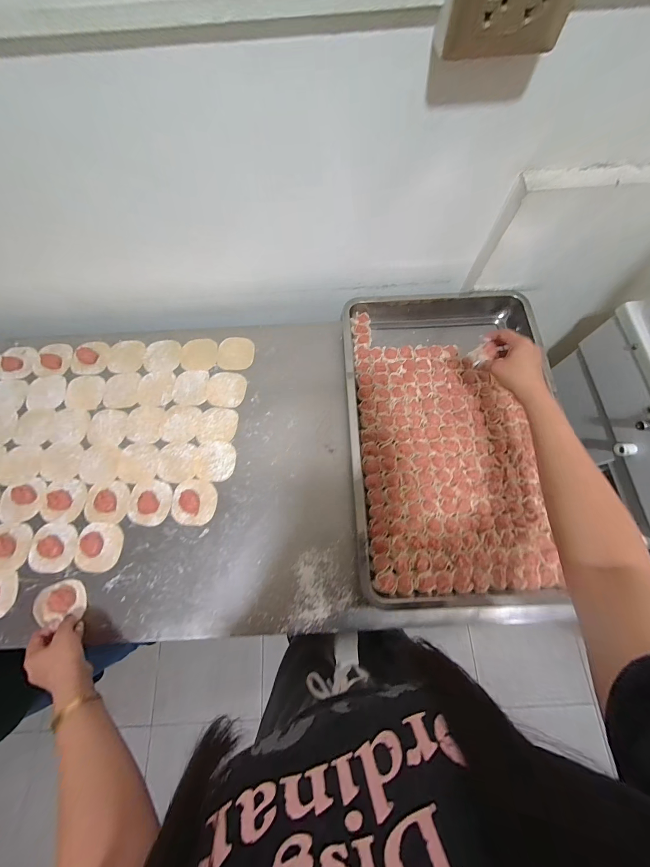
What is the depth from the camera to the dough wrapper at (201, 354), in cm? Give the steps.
Edges: (180, 354), (217, 354)
True span across the line of sight ≈ 8.0 cm
Span in pixels = 217 - 180 = 37 px
Focal length ≈ 300 px
Distance from the camera = focal length × true span / span in pixels = 300 × 8.0 / 37 = 64.9 cm
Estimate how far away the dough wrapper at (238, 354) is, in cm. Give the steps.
Edges: (217, 354), (254, 354)
True span across the line of sight ≈ 8.3 cm
Span in pixels = 254 - 217 = 37 px
Distance from the camera = focal length × true span / span in pixels = 300 × 8.3 / 37 = 67.3 cm
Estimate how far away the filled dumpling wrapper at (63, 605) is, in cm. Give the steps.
Edges: (33, 617), (86, 592)
True span across the line of sight ≈ 9.4 cm
Span in pixels = √((86 - 33)² + (617 - 592)²) = 59 px
Distance from the camera = focal length × true span / span in pixels = 300 × 9.4 / 59 = 47.8 cm
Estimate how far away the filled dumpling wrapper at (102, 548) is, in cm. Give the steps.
Edges: (99, 522), (99, 573)
True span across the line of sight ≈ 9.0 cm
Span in pixels = 573 - 522 = 51 px
Distance from the camera = focal length × true span / span in pixels = 300 × 9.0 / 51 = 52.9 cm
